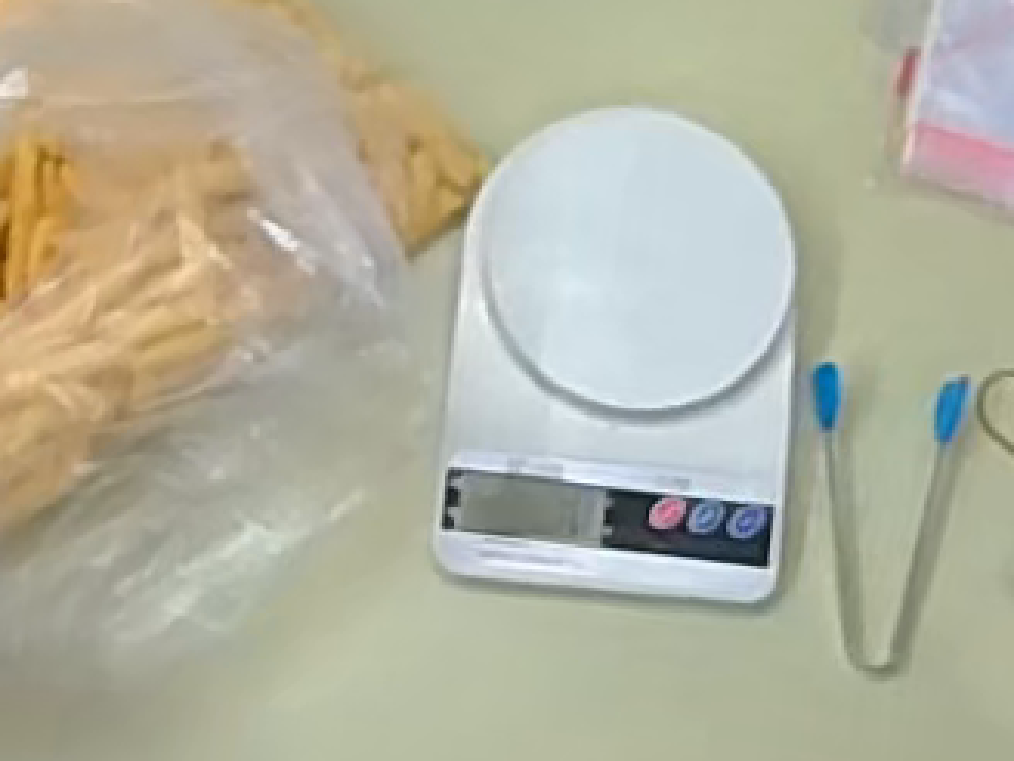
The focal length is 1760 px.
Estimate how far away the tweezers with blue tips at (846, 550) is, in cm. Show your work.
Endpoints: (820, 363), (879, 681)
Physical size ≈ 12.2 cm
Apparent size = sqrt((879 - 820)^2 + (681 - 363)^2) = 323 px
Distance from the camera = focal length * physical size / apparent size = 1760 * 12.2 / 323 = 66.5 cm
